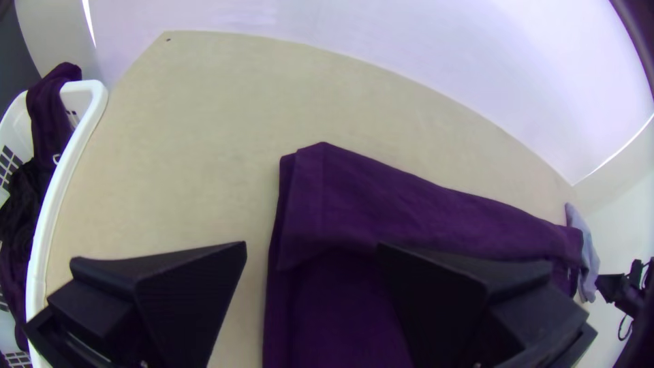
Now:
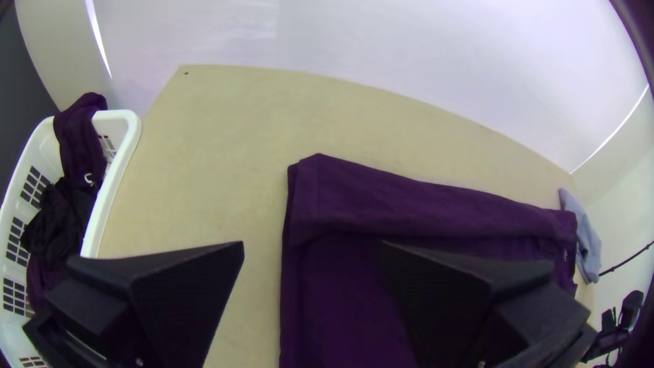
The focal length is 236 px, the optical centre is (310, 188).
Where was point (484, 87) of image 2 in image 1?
[500, 88]
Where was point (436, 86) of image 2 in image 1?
[450, 80]
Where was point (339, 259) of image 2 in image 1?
[342, 286]
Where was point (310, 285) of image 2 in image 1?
[302, 320]
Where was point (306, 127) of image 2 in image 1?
[307, 109]
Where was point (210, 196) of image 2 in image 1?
[176, 191]
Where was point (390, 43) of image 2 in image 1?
[406, 27]
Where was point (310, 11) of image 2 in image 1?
out of view
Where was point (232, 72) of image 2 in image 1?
[222, 40]
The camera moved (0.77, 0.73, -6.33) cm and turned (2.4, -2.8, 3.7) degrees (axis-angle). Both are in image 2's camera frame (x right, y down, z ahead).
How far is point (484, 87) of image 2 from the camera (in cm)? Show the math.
In image 1: (500, 88)
Lens distortion: too large to triangulate
Depth by eye ≈ 41.7 cm
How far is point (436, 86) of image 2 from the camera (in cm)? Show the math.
In image 1: (450, 80)
Lens distortion: too large to triangulate
Depth by eye ≈ 45.2 cm
